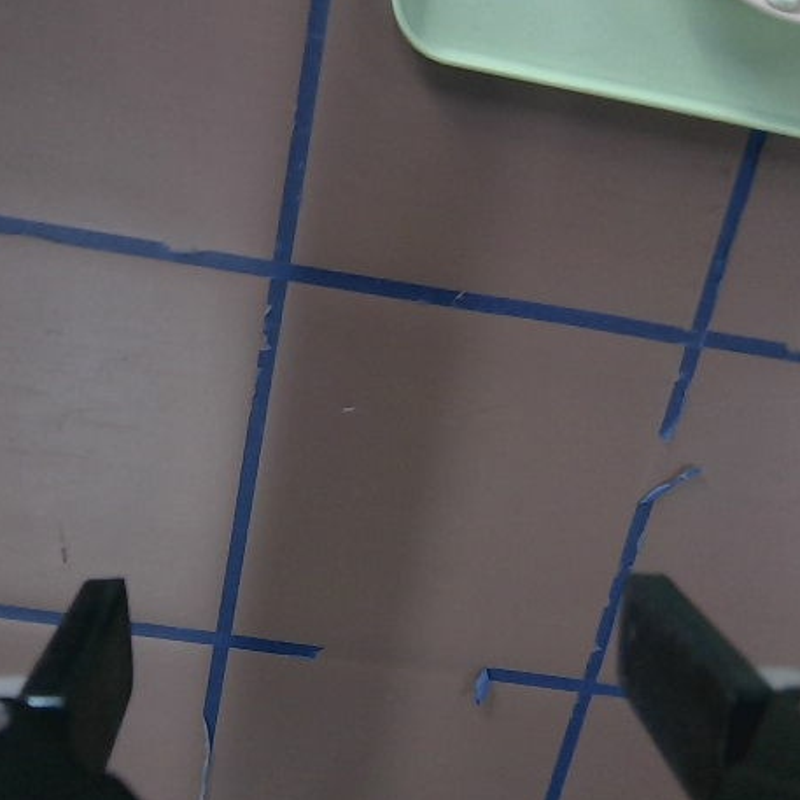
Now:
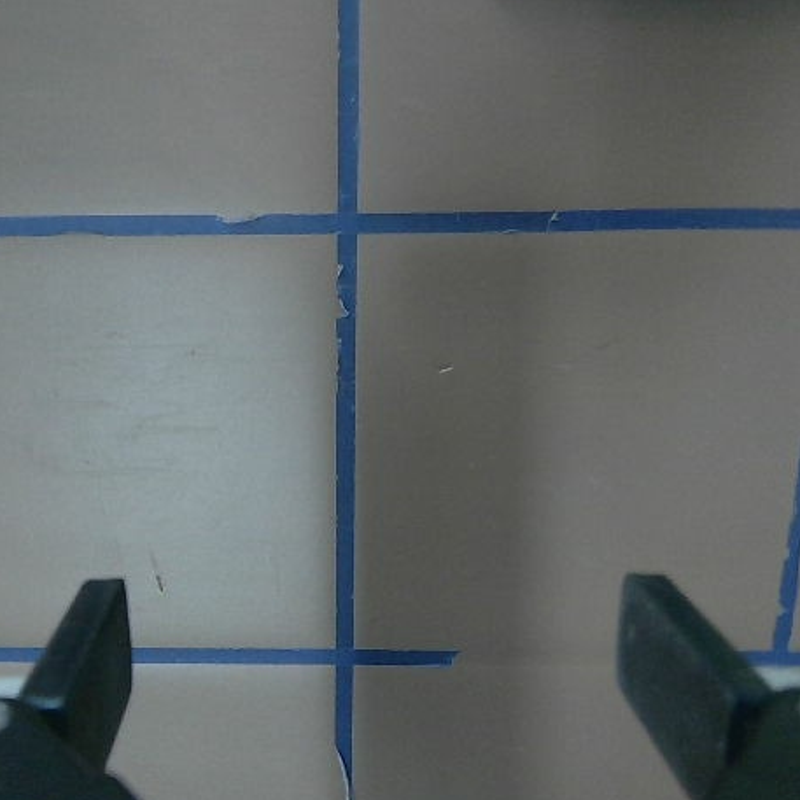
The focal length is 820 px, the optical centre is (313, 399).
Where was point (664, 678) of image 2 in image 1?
on the gripper
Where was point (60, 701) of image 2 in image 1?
on the gripper
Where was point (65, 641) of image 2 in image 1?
on the gripper
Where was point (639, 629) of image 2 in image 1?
on the gripper
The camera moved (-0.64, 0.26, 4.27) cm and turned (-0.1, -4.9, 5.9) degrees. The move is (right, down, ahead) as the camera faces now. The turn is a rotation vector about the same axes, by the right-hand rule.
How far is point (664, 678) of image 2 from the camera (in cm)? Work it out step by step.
In image 1: it moves with the camera, so can't triangulate
Depth ≈ 12.5 cm
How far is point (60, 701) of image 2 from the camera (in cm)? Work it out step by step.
In image 1: it moves with the camera, so can't triangulate
Depth ≈ 10.8 cm
